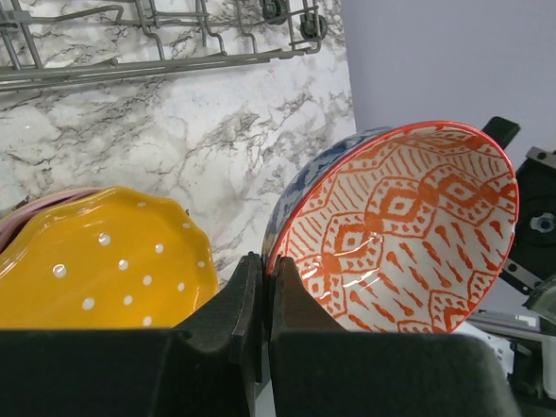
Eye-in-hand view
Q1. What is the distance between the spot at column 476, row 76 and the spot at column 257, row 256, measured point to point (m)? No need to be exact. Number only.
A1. 0.63

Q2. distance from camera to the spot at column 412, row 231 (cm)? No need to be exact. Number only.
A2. 19

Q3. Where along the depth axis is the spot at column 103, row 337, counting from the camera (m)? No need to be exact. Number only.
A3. 0.03

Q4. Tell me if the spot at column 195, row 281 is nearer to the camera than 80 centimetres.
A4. yes

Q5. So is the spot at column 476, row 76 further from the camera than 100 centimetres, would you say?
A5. no

